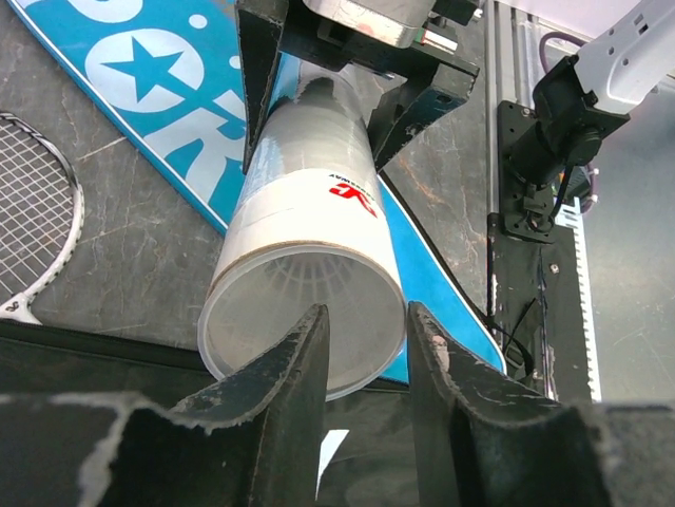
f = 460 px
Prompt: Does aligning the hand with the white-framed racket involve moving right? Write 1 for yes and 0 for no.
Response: 0

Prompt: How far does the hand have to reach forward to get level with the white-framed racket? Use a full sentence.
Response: The forward offset of the white-framed racket from the gripper's fingertips along the gripper's axis is 19.6cm.

